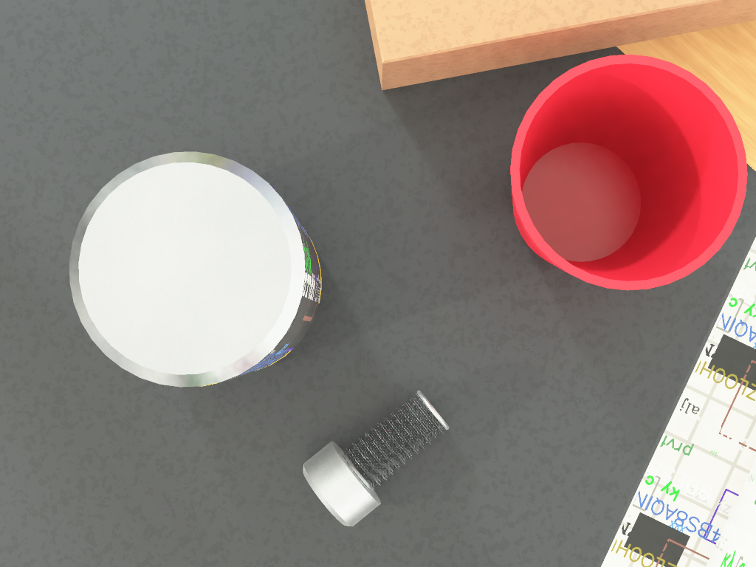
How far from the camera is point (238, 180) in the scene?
0.344m

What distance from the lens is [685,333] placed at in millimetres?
452

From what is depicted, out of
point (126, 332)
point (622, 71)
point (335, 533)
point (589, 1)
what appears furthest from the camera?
point (335, 533)

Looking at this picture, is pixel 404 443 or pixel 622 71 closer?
pixel 622 71

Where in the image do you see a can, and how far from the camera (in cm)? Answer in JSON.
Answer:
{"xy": [193, 271], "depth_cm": 34.3}

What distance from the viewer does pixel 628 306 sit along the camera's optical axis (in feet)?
1.485

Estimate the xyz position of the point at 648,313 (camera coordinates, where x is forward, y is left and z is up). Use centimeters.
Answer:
(45.3, -11.1, -1.2)

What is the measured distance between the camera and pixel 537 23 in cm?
41.0

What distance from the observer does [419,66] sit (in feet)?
1.394

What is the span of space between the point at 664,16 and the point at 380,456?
7.86 inches

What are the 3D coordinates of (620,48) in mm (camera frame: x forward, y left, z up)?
(457, -100, 97)

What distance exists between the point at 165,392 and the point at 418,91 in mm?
161

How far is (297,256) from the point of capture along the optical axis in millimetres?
345

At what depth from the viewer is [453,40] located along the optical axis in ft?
1.344

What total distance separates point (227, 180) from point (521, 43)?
140 mm

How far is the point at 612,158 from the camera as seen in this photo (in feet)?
1.481

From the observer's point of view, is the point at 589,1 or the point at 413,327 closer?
the point at 589,1

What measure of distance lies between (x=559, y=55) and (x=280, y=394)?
0.180 metres
